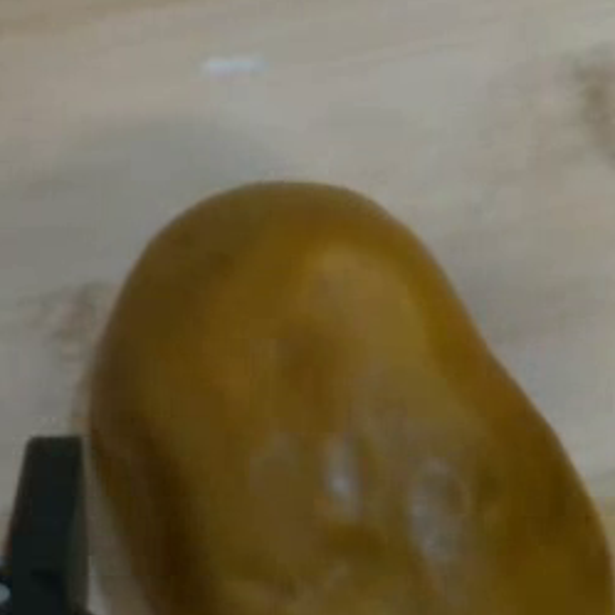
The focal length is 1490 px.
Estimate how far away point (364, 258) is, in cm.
20.5
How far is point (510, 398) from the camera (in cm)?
20.4
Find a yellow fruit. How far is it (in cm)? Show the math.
Location: (347, 505)
Edges: (141, 585), (521, 395)
Span in the image = √((521 − 141)² + (585 − 395)²) = 425 px
Actual span ≈ 6.0 cm
Distance = focal length × actual span / span in the image = 1490 × 6.0 / 425 = 21.0 cm
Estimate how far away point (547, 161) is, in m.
0.263
